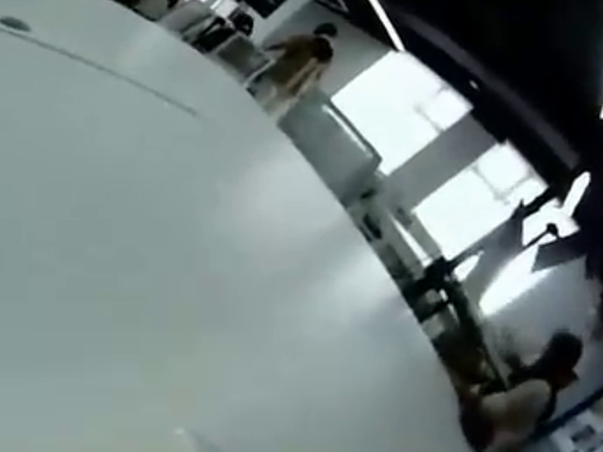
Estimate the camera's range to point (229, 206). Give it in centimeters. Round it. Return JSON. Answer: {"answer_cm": 32}
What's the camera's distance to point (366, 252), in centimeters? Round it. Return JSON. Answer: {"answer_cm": 68}
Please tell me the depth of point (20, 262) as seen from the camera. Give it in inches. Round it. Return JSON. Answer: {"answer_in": 4}
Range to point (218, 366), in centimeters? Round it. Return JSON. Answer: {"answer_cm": 17}
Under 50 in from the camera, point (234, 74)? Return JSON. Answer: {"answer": false}
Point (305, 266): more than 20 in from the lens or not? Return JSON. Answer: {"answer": false}
